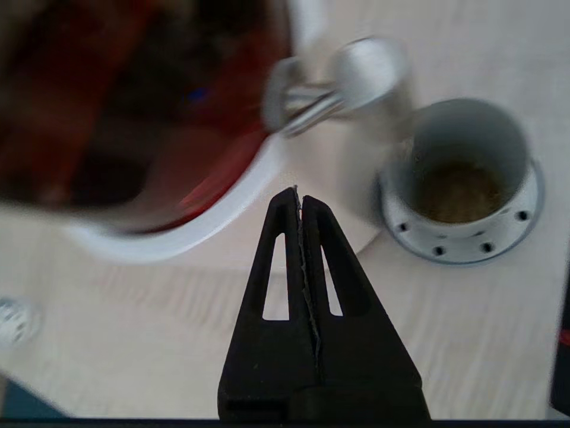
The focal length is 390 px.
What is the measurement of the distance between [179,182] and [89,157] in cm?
4.2

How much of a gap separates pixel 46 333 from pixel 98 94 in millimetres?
591

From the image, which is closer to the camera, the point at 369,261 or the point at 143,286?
the point at 369,261

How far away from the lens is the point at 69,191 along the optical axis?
15.0 centimetres

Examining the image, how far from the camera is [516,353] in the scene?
12.96 inches

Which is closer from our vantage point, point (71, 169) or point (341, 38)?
point (71, 169)

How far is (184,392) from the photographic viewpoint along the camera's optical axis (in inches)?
17.83

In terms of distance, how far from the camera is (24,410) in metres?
1.025

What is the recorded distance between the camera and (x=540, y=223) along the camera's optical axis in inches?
13.41

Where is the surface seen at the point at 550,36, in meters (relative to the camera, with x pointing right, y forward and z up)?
(0.242, 0.366, 0.162)

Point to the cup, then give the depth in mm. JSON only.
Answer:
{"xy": [465, 161], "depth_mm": 296}

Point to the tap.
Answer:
(349, 83)

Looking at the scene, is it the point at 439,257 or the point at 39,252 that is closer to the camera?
the point at 439,257

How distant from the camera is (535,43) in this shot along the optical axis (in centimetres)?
37.0

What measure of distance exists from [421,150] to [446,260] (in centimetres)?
10.1

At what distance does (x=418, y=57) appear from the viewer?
40.3cm

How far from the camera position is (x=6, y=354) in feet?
1.987

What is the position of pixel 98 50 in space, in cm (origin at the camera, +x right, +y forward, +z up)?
(-6.0, 11.9, 5.2)
